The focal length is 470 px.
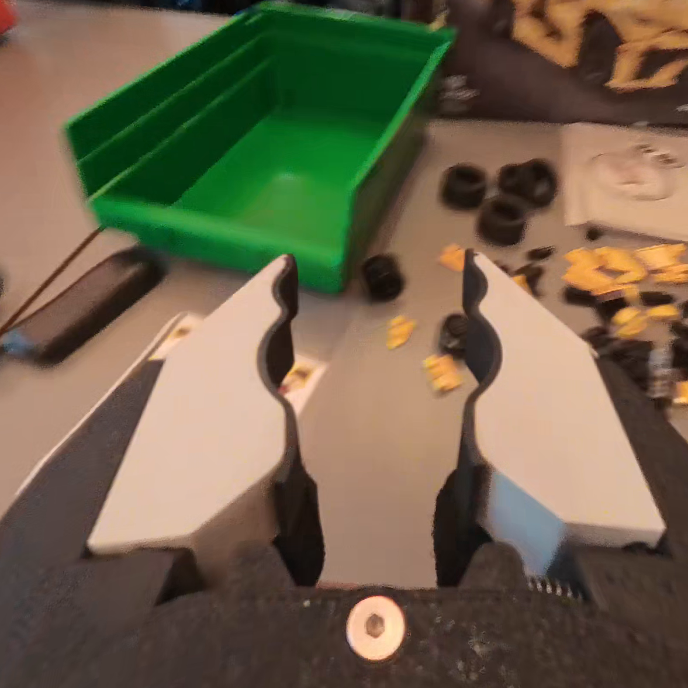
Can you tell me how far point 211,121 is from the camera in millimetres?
443

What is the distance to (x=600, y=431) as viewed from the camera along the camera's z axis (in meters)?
0.075

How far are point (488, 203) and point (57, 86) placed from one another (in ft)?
1.782

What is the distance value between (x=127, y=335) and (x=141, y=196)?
0.126 m

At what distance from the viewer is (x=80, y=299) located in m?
0.344

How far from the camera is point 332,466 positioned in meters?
0.279

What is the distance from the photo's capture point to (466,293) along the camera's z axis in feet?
0.417

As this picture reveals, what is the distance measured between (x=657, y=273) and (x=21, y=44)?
841mm

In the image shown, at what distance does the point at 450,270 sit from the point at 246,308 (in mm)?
289

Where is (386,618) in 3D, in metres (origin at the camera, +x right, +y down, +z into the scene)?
(0.005, 0.030, 0.055)

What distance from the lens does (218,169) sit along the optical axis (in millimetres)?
461

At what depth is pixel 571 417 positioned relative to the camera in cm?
7.8

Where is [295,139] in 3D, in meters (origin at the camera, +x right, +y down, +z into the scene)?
(-0.050, -0.222, 0.493)

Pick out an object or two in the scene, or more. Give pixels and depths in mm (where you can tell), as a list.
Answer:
- empty green bin (275, 152): 477 mm
- grey table (372, 468): 277 mm
- sticker sheet (184, 331)

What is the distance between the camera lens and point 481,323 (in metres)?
0.101
